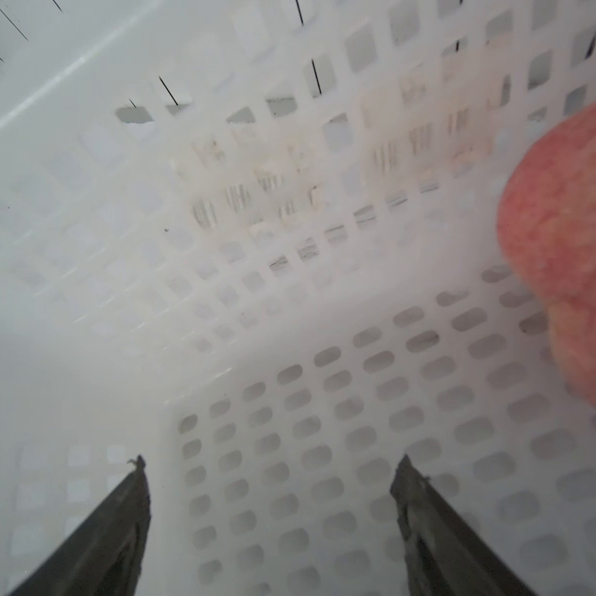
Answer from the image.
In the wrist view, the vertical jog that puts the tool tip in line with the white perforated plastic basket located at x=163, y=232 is 5.4 cm up.
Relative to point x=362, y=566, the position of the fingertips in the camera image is higher.
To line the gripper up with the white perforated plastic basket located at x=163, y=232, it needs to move 4.0 cm to the left.
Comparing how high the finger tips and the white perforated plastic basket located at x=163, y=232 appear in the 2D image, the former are lower.
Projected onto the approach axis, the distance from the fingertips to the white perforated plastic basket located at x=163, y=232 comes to 5.5 cm.
